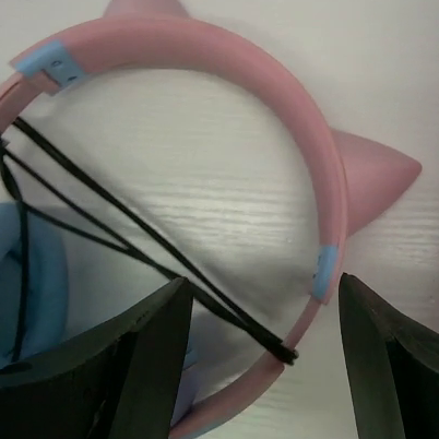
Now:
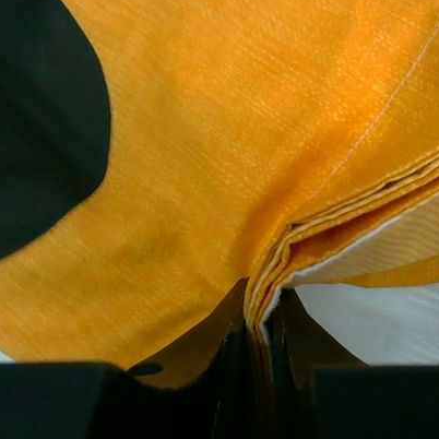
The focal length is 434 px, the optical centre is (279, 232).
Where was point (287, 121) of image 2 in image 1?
out of view
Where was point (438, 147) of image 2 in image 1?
out of view
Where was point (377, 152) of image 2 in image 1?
out of view
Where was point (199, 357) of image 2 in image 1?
on the gripper
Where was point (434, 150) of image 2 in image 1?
out of view
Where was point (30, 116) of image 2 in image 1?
out of view
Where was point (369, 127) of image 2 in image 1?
out of view
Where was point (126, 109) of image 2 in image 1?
out of view
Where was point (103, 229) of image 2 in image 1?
out of view
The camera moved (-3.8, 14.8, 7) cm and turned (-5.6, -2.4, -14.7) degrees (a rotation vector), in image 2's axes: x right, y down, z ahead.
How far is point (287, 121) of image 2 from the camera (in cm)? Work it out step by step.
Same point in image 1: out of view, so can't triangulate
Depth by eye ≈ 13.9 cm
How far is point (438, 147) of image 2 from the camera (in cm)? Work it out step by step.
Same point in image 1: out of view, so can't triangulate
Depth by eye ≈ 12.2 cm
